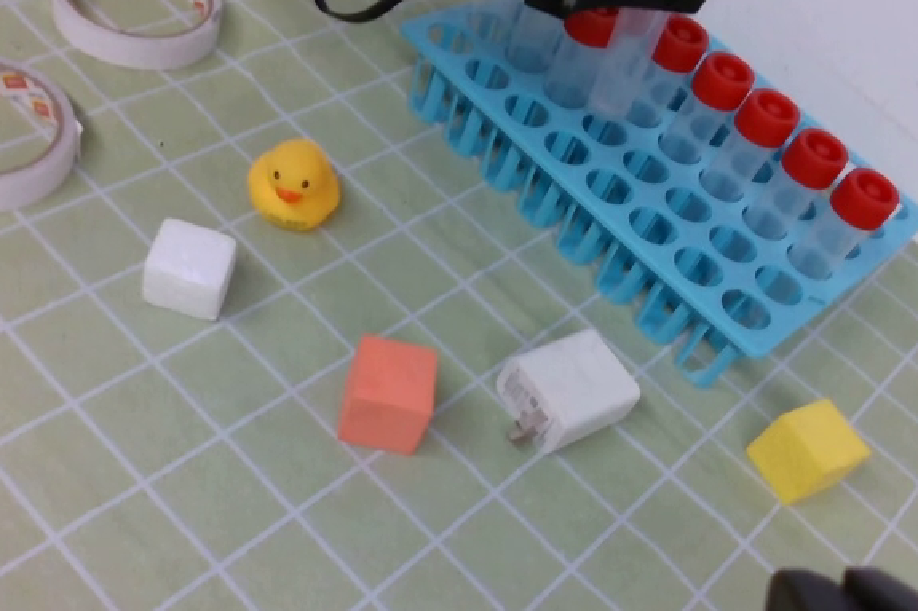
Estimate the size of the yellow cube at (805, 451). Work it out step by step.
True span ≈ 5.1 cm
Opposite edges: (767, 481), (847, 420)
Span in pixels = √((847 − 767)² + (481 − 420)²) = 101 px
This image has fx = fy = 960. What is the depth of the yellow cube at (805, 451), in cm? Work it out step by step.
Distance from the camera = focal length × true span / span in pixels = 960 × 5.1 / 101 = 48.5 cm
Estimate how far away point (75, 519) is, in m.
0.40
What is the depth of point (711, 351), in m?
0.55
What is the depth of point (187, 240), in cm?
45.5
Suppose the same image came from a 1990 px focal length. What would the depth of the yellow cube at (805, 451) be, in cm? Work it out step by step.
Distance from the camera = focal length × true span / span in pixels = 1990 × 5.1 / 101 = 100.5 cm
